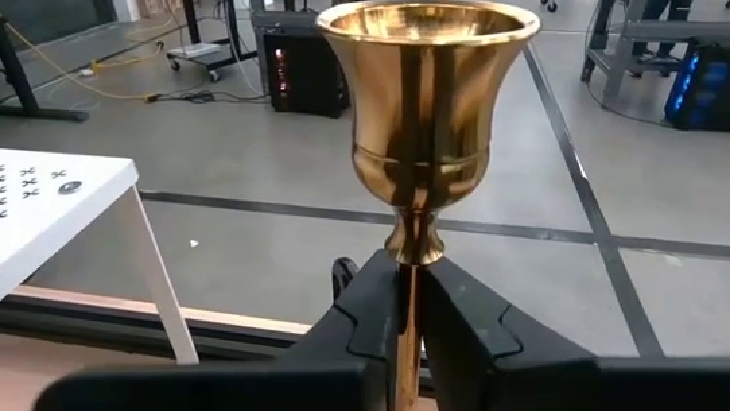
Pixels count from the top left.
Is the spot at 210,6 less than 700 cm out from the lens? Write 1 for yes and 0 for no.
=> 1
The spot at 45,82 farther than the spot at 614,182 by?
=> 121 cm
Checking: how far is the spot at 519,165 from the spot at 251,174?
=> 132 cm
